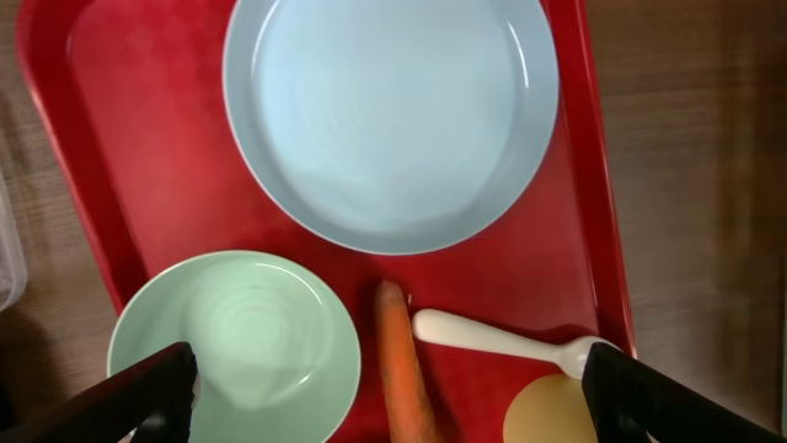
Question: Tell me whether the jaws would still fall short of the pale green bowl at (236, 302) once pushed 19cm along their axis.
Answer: no

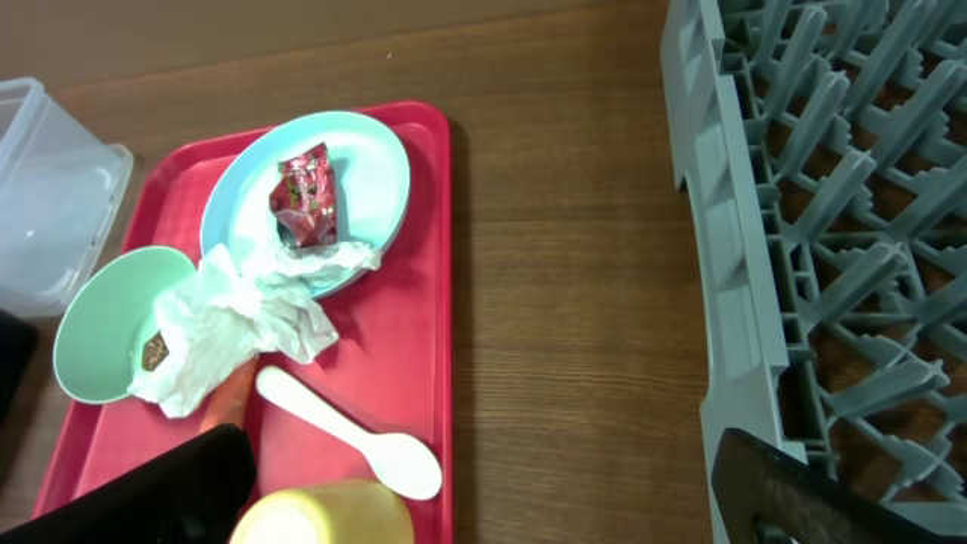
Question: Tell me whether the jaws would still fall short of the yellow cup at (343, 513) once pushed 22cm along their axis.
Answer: no

